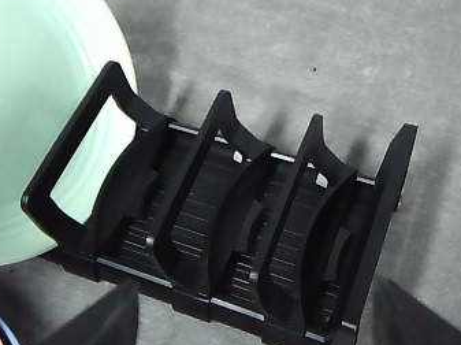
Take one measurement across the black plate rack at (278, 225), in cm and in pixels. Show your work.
Physical size: about 18.5 cm
Opposite edges: (48, 152), (380, 249)
Size in the image = sqrt((380 - 48)^2 + (249 - 152)^2) = 346 px
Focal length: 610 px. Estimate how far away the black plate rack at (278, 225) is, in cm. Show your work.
Distance from the camera = focal length * physical size / size in the image = 610 * 18.5 / 346 = 32.6 cm
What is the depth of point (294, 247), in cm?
36.6
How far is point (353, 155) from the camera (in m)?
0.413
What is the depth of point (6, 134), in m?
0.375
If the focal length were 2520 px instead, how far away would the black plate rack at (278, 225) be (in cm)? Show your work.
Distance from the camera = focal length * physical size / size in the image = 2520 * 18.5 / 346 = 134.7 cm
